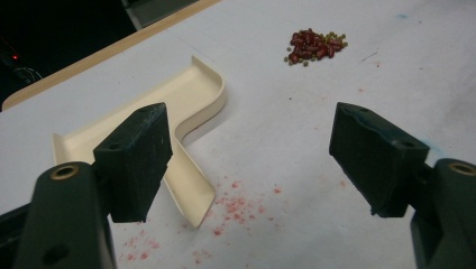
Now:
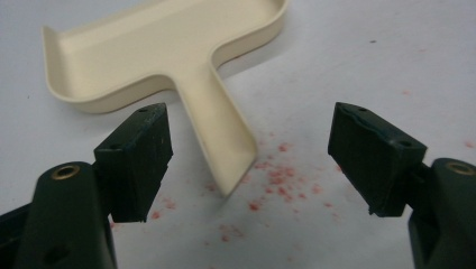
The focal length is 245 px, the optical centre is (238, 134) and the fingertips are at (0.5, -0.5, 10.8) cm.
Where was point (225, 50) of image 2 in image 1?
[185, 125]
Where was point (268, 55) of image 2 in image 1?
[219, 122]
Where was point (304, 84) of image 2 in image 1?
[246, 137]
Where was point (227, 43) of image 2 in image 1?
[186, 119]
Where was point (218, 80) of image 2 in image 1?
[181, 148]
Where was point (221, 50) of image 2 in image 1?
[182, 125]
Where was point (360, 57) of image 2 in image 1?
[283, 111]
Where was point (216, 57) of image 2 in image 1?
[179, 131]
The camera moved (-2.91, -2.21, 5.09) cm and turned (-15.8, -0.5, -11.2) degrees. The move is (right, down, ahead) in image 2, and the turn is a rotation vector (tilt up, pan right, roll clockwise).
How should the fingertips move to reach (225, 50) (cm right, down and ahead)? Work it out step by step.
Same point in image 1: (185, 125)
Lens distortion: small
Corrected for the turn = (185, 125) rotated by (15.8, 0.5, 11.2) degrees = (194, 45)
Shift in x = 194 - 225 = -31 px
Pixels from centre = 194 - 238 = -44 px
Depth = (focal length * move right - pixels from centre * move ahead) / shift = (245 * (-2.91) - (-44) * 5.09) / (-31) = (-712.95 - (-223.96)) / (-31) = -488.99 / (-31) = 15.8 cm
Right of the camera = (x - centre x) * depth / focal length = (225 - 238) * 15.8 / 245 = -0.8 cm
Down from the camera = (y - centre y) * depth / focal length = (50 - 134) * 15.8 / 245 = -5.4 cm
Offset = (right, down, depth) - fingertips = (-0.8, -5.4, 15.8) - (0.5, -0.5, 10.8) = (-1.3, -4.9, 5.0) cm
Between the fingers? no
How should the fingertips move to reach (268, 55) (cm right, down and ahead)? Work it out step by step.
Same point in image 1: (219, 122)
Lens distortion: small
Corrected for the turn = (219, 122) rotated by (15.8, 0.5, 11.2) degrees = (230, 48)
Shift in x = 230 - 268 = -38 px
Pixels from centre = 230 - 238 = -8 px
Depth = (focal length * move right - pixels from centre * move ahead) / shift = (245 * (-2.91) - (-8) * 5.09) / (-38) = (-712.95 - (-40.72)) / (-38) = -672.23 / (-38) = 17.7 cm
Right of the camera = (x - centre x) * depth / focal length = (268 - 238) * 17.7 / 245 = 2.2 cm
Down from the camera = (y - centre y) * depth / focal length = (55 - 134) * 17.7 / 245 = -5.7 cm
Offset = (right, down, depth) - fingertips = (2.2, -5.7, 17.7) - (0.5, -0.5, 10.8) = (1.7, -5.2, 6.9) cm
Between the fingers? no
